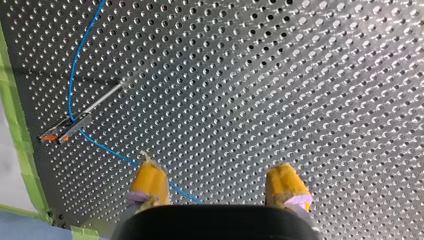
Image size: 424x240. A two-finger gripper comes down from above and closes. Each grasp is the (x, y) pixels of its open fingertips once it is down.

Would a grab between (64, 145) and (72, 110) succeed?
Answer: Yes

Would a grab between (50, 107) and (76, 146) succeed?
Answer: Yes

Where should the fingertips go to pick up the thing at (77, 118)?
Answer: [[38, 116], [92, 140]]

